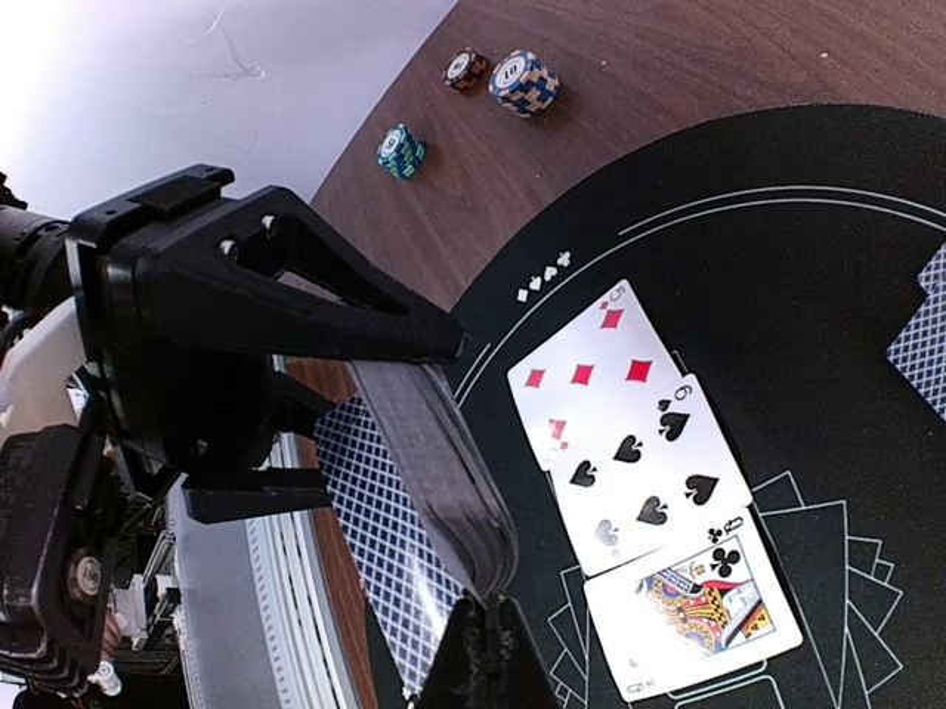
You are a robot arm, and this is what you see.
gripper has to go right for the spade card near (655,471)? Yes.
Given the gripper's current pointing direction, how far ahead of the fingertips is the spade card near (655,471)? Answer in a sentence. I'd say 10.1 cm.
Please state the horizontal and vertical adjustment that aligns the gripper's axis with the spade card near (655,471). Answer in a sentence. Shift 7.2 cm to the right and 4.1 cm down.
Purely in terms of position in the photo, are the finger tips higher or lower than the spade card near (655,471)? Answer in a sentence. The finger tips are lower in the photo.
